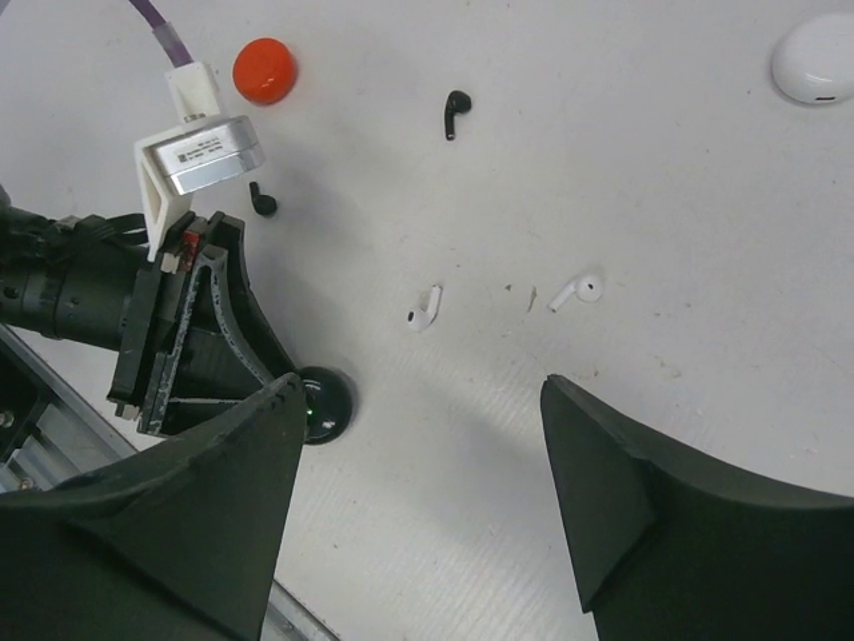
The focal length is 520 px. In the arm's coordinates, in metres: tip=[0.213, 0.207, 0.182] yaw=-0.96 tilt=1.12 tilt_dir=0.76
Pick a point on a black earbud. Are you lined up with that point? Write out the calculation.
Black earbud: pixel (458, 103)
Going straight down, the gripper lands at: (507, 413)
Gap right in the picture ≈ -0.025 m
Gap up in the picture ≈ 0.203 m
Picture right, in the arm's axes = (cos(yaw), sin(yaw)) = (cos(-0.96), sin(-0.96)) = (0.574, -0.819)
Picture up, in the arm's axes = (-sin(yaw), cos(yaw)) = (0.819, 0.574)
Move = gap right × picture right + gap up × picture up = -0.025 × (0.574, -0.819) + 0.203 × (0.819, 0.574) = (0.152, 0.137) m
New position = tip + move = (0.213, 0.207) + (0.152, 0.137) = (0.365, 0.344) m
Length of the move = √(0.152² + 0.137²) = 0.205 m
Lined up (within 0.02 m)? 0.205 ≥ 0.02, so no
